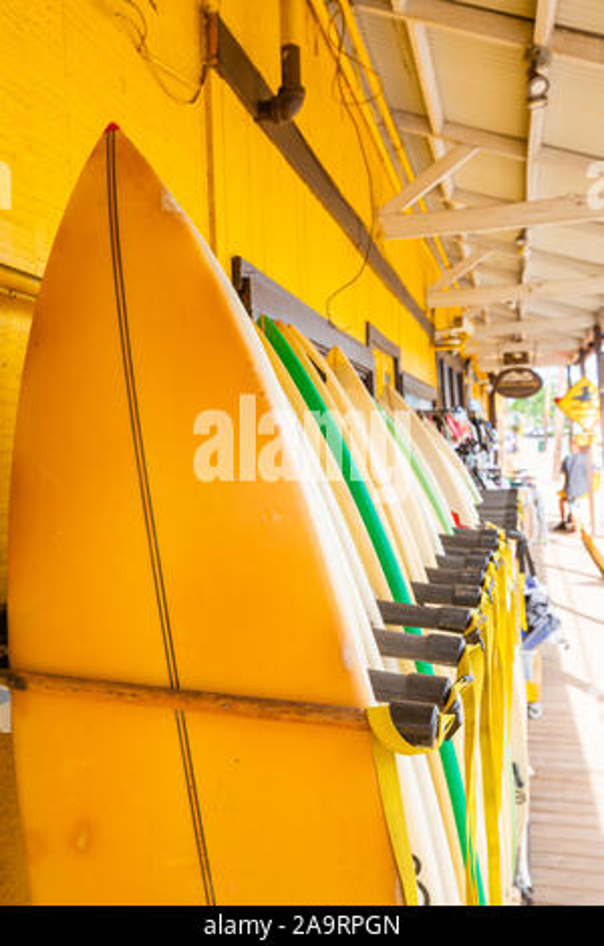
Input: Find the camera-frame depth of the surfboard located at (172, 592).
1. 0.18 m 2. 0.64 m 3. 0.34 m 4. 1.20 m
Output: 4
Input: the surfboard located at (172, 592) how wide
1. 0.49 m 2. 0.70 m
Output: 1
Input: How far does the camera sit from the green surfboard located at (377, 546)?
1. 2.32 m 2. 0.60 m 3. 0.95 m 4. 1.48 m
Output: 4
